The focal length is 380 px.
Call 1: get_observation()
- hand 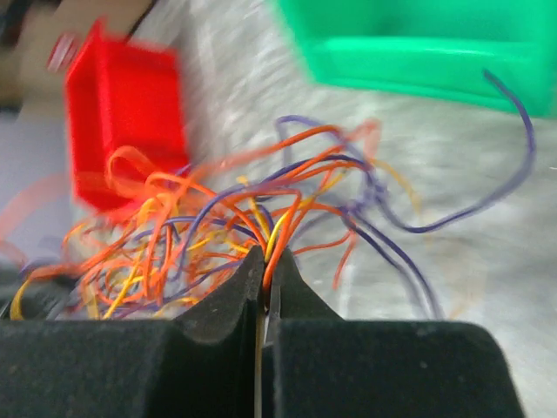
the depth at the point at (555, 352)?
Approximately 15.2cm
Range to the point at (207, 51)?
Approximately 34.0cm
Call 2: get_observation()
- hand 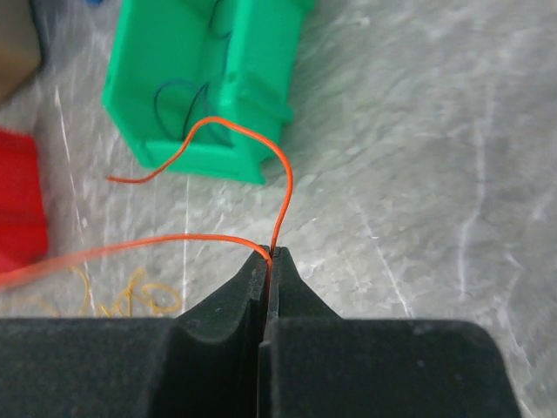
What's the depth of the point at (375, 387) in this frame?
Approximately 2.9cm
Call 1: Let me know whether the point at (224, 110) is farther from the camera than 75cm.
Nope
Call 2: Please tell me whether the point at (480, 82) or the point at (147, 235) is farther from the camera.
The point at (147, 235)
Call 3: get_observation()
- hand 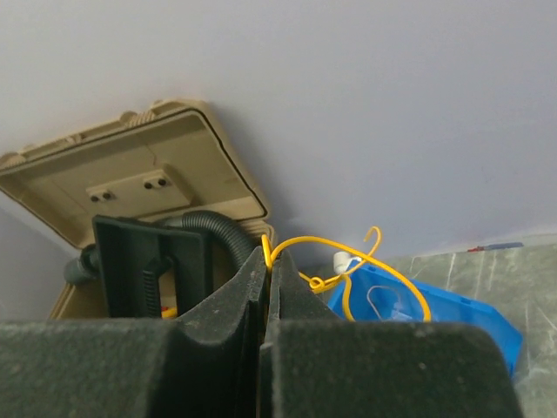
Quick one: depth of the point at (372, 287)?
Approximately 60.3cm
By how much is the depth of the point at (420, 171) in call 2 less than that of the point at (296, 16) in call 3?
15.8cm
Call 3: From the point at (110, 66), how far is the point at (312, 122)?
Approximately 27.1cm
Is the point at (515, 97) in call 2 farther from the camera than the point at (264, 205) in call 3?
Nope
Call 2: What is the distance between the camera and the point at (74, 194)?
Approximately 41.0cm
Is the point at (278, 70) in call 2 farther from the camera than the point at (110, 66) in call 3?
Nope
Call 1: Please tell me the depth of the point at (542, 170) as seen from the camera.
Approximately 15.4cm
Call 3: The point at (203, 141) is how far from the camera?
Approximately 55.0cm
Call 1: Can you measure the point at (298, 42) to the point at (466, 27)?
Approximately 7.9cm
